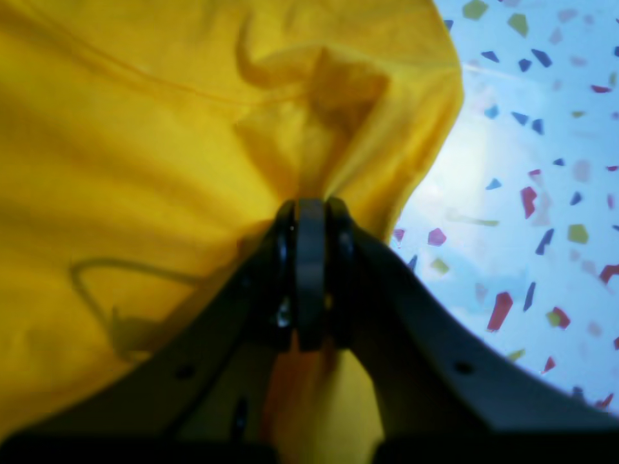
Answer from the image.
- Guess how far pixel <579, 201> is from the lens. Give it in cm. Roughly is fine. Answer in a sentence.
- From the viewpoint of this photo, pixel <579, 201> is 18 cm away.
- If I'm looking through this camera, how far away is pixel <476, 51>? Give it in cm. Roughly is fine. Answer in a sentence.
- Pixel <476, 51> appears at a camera distance of 17 cm.
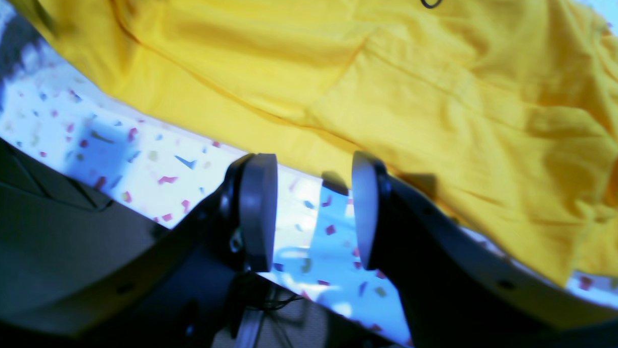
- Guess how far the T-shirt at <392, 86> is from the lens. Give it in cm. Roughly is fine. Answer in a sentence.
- From the viewpoint of this photo, the T-shirt at <392, 86> is 23 cm away.
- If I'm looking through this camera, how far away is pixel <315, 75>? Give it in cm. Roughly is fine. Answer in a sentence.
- Pixel <315, 75> appears at a camera distance of 25 cm.
